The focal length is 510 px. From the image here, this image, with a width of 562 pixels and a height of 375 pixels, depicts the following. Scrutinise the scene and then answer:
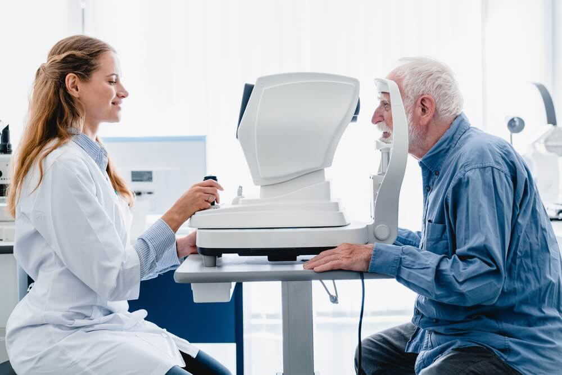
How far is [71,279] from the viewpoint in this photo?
3.75 ft

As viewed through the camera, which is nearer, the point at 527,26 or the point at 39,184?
the point at 39,184

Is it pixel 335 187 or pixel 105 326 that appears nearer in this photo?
pixel 105 326

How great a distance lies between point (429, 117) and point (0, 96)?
2.32 m

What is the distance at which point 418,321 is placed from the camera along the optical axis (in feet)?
4.14

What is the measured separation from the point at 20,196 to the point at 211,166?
1.83 m

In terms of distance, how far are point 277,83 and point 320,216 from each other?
310 millimetres

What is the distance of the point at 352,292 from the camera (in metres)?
2.97

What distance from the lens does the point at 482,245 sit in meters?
1.04

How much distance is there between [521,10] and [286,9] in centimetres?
140

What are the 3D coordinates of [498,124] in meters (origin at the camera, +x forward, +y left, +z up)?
(3.04, -1.29, 0.37)

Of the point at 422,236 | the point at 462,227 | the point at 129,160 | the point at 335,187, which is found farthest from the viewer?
the point at 335,187

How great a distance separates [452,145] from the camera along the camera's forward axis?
1.25m

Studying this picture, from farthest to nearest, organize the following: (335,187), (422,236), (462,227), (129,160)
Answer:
(335,187) > (129,160) > (422,236) > (462,227)

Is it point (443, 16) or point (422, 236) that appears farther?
point (443, 16)

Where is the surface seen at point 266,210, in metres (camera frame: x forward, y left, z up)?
(1.14, 0.03, -0.05)

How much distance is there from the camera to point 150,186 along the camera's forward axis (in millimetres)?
2324

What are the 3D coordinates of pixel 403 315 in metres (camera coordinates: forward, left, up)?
(2.98, -0.71, -0.74)

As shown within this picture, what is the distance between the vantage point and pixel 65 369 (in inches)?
42.2

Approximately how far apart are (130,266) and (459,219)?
729mm

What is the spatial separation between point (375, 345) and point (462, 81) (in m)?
2.04

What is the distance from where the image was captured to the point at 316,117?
1.16 metres

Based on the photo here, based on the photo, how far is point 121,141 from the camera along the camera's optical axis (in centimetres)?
238
